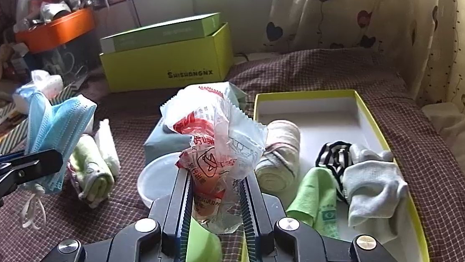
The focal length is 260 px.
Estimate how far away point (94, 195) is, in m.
0.270
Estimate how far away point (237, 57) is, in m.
0.636
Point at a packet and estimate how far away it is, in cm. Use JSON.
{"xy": [226, 148], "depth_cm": 11.1}
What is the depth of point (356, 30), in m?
0.538
